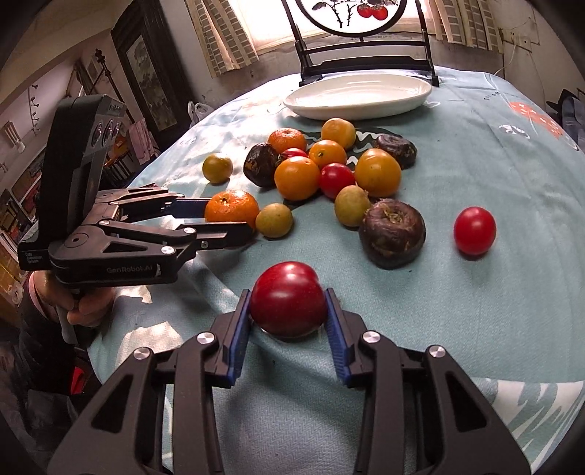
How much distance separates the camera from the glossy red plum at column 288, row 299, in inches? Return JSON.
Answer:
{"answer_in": 3.8}
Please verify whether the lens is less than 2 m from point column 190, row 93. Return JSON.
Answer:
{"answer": true}
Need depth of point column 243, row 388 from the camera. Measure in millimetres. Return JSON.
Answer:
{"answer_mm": 97}
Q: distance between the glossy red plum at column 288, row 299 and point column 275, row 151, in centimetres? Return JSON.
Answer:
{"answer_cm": 15.8}
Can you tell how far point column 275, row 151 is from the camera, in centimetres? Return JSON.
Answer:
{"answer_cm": 20.8}
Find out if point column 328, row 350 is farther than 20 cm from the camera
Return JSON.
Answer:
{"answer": false}
